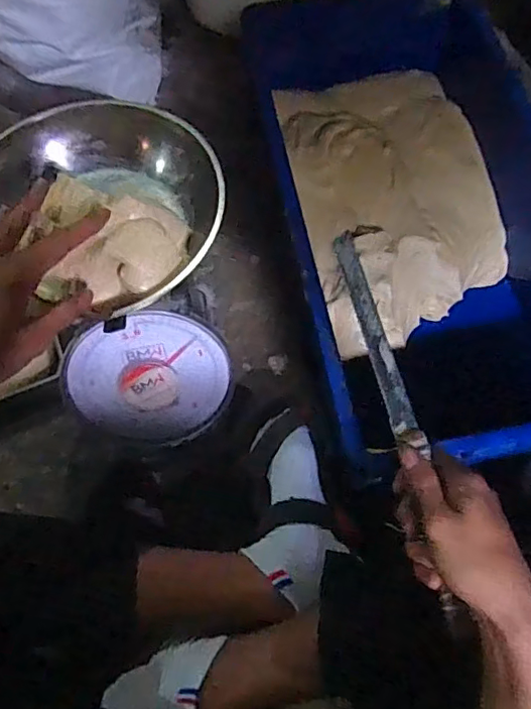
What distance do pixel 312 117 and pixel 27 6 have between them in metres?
0.452

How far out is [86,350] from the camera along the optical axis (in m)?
0.614

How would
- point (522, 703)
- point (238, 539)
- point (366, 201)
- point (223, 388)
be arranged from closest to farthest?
1. point (522, 703)
2. point (238, 539)
3. point (223, 388)
4. point (366, 201)

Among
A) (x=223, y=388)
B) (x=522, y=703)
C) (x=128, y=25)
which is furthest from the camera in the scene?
(x=128, y=25)

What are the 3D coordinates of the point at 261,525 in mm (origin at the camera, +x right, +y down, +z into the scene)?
(-4, 184, 608)

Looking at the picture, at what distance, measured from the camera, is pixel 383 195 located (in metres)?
0.747

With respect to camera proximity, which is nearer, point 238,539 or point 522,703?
point 522,703

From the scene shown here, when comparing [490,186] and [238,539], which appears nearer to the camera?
[238,539]

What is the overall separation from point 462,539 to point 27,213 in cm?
40.0

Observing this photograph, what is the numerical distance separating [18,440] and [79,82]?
595mm

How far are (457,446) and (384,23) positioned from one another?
0.625 m

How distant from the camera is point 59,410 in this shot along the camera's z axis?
73.9 cm

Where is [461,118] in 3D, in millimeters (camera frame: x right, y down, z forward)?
(280, -335, 794)

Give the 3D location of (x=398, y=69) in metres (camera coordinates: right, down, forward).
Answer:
(0.199, -0.425, 0.835)

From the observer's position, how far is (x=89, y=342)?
61.1 cm

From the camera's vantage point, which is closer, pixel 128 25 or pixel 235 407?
pixel 235 407

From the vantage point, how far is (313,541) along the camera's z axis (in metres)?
0.578

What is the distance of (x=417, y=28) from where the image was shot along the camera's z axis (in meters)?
0.802

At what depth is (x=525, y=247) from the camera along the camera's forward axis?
73.8 centimetres

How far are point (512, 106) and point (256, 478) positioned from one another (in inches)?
23.11

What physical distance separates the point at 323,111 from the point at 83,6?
401mm

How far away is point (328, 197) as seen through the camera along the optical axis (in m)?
0.738

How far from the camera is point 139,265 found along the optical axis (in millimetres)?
485
